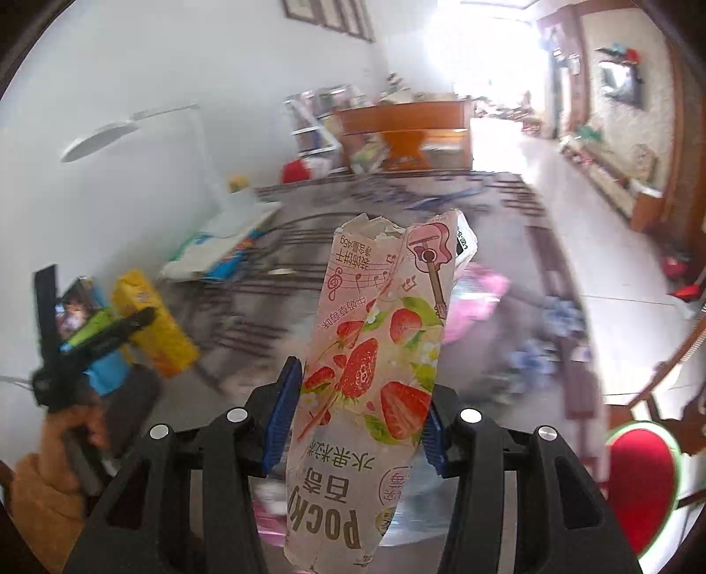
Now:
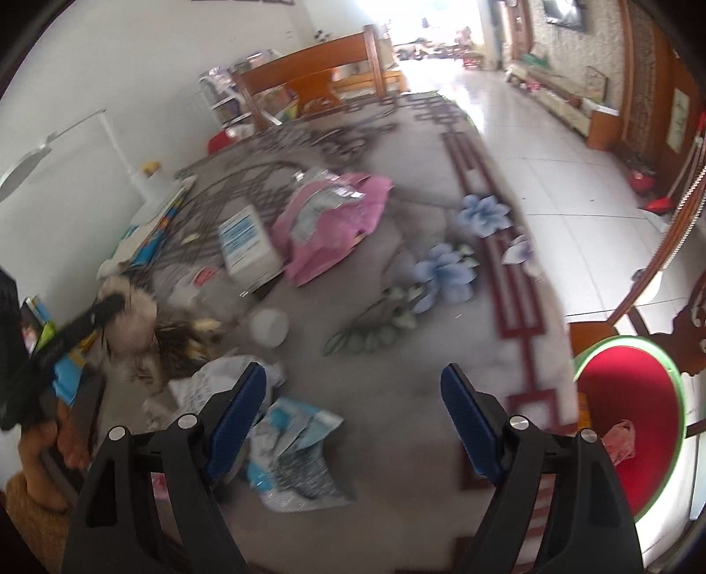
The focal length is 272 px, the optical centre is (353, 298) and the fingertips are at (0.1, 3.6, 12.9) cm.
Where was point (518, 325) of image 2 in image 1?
[579, 409]
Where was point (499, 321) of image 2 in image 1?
[567, 405]
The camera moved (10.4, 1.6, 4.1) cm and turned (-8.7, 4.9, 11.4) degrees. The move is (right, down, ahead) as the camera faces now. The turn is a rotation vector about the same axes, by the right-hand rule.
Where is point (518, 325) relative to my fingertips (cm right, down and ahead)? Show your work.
In image 1: (579, 409)
Lens distortion: too large to triangulate
Estimated depth ~ 18.1 cm
Right of the camera ~ 12.7 cm
Down from the camera ~ 2.1 cm
Offset = (right, down, depth) - fingertips = (12.7, 2.1, 18.1) - (0.1, 3.6, 12.9) = (12.6, -1.5, 5.2) cm
Is that point where the fingertips would close? no
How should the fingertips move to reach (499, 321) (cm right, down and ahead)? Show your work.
In image 1: (567, 405)
Lens distortion: too large to triangulate
Estimated depth ~ 18.8 cm
Right of the camera ~ 11.3 cm
Down from the camera ~ 1.8 cm
Offset = (right, down, depth) - fingertips = (11.3, 1.8, 18.8) - (0.1, 3.6, 12.9) = (11.2, -1.8, 5.9) cm
Is that point where the fingertips would close? no
